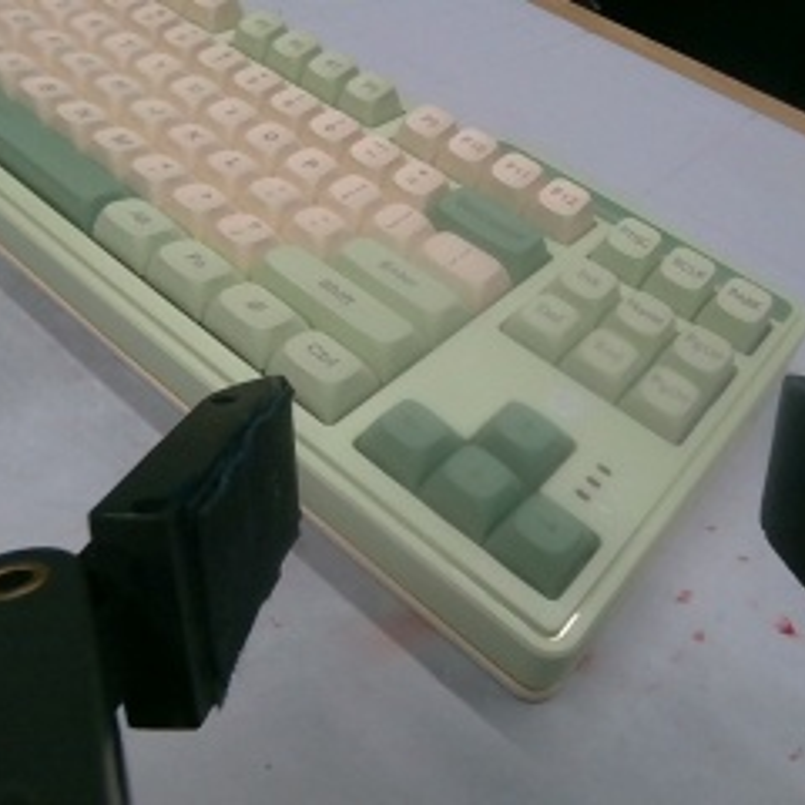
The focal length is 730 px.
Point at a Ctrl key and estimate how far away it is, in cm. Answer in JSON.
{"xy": [330, 377], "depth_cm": 17.2}
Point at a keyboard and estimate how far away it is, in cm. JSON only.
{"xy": [290, 226], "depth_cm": 20.9}
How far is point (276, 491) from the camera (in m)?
0.090
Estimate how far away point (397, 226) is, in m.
0.215
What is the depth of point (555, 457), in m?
0.173
